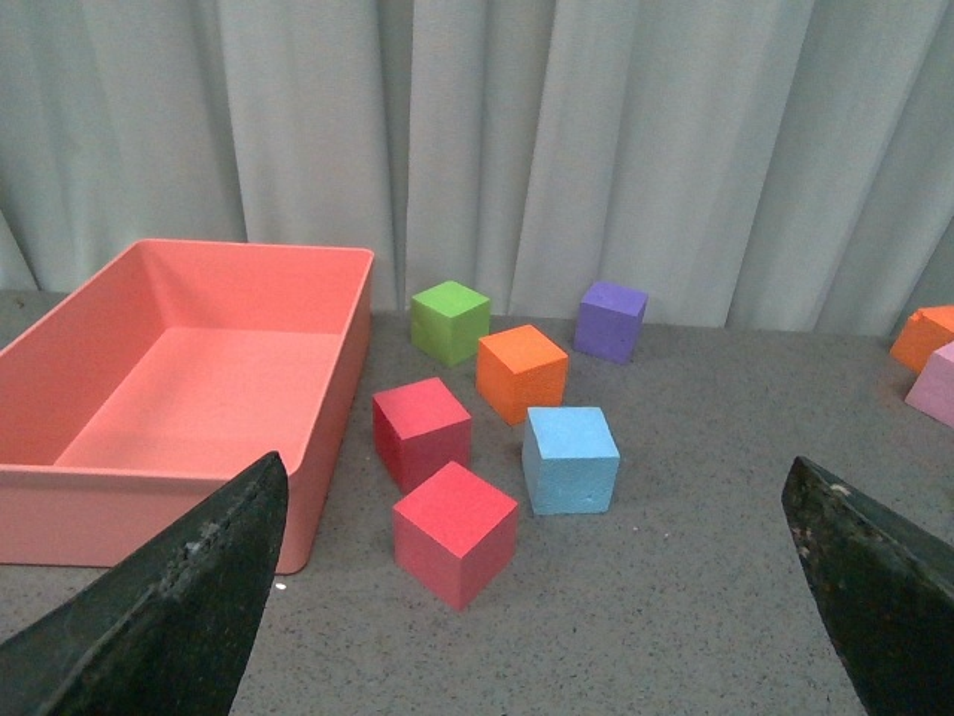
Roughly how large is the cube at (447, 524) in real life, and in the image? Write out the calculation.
Real span: about 8.4 cm
Edges: (409, 494), (502, 569)
Span in the image = sqrt((502 - 409)^2 + (569 - 494)^2) = 119 px
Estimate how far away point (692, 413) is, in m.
0.584
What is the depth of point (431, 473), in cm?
47.4
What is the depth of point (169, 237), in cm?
66.9
